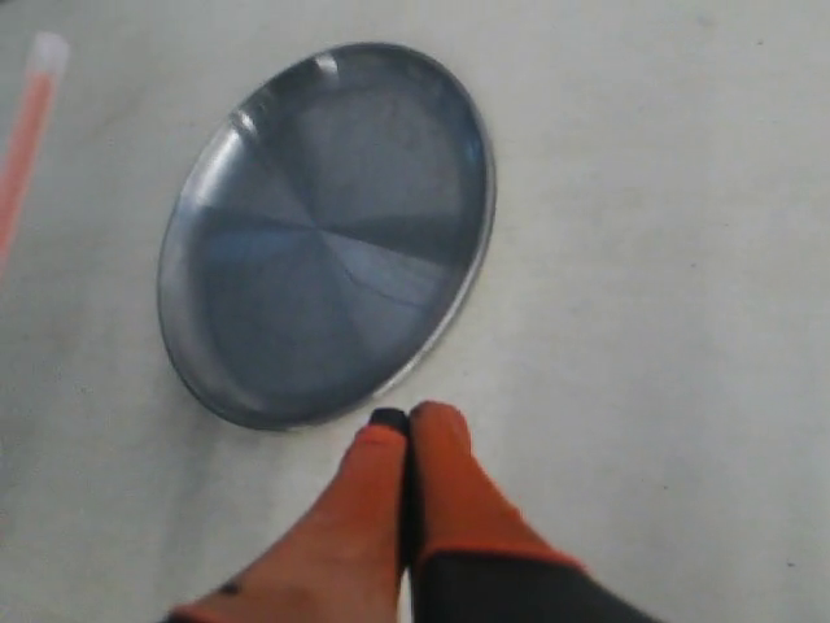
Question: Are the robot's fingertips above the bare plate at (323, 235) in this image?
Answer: No.

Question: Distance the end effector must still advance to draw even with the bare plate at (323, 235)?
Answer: Around 12.3 inches.

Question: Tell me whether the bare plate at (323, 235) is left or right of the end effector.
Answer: Left.

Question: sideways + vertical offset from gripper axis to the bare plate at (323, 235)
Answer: 2.2 inches left, then 1.8 inches down.

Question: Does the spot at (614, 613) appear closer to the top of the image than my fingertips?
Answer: No.

